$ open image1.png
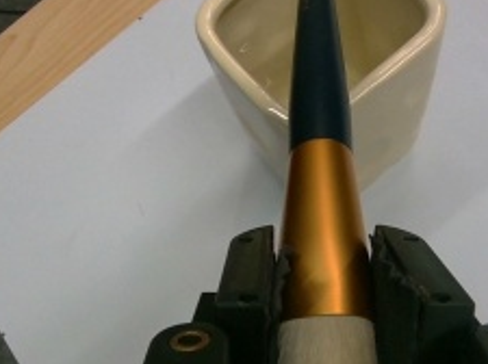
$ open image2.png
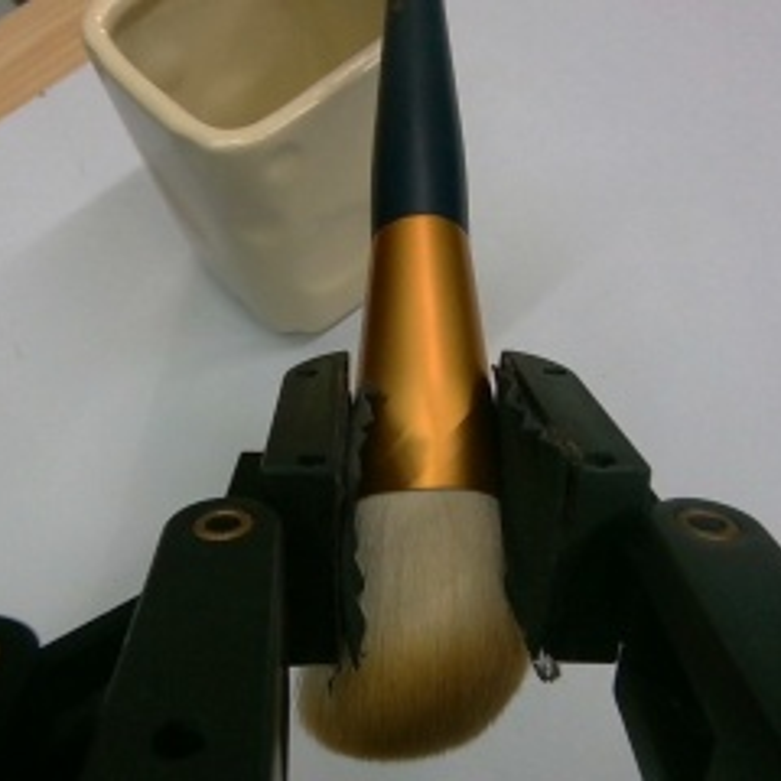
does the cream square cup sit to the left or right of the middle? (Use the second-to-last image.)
Right.

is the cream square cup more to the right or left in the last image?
Left.

